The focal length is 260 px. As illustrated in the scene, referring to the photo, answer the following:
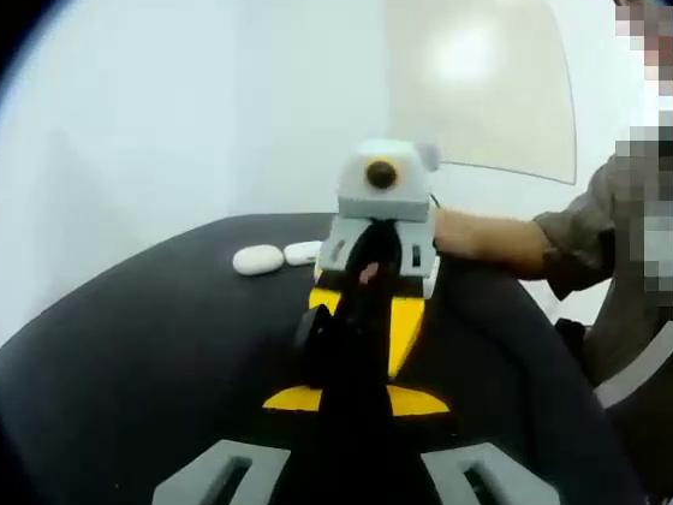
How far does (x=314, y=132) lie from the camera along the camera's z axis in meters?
0.664

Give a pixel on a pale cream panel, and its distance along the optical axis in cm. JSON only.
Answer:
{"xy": [481, 75], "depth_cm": 47.9}

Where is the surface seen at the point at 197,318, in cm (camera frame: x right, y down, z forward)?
(-13.1, 5.8, 20.6)

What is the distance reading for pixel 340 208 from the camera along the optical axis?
221 mm

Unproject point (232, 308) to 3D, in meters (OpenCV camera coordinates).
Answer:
(-0.099, 0.051, 0.222)

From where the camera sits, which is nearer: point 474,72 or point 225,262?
point 225,262

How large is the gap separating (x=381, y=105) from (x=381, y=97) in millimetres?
22

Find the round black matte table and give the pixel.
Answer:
(120,357)

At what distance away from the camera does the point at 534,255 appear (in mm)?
260

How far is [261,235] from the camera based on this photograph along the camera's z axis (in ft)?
1.613

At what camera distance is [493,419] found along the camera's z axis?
9.3 centimetres

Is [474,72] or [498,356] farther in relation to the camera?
[474,72]

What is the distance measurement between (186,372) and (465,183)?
2.286 ft

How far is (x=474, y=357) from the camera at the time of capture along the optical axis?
141 mm

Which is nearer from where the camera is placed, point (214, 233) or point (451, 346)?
point (451, 346)

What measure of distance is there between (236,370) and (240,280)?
151mm

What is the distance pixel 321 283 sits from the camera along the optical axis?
17.5 centimetres

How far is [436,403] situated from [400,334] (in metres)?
0.058

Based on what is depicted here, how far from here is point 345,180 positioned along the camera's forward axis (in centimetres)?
20.3
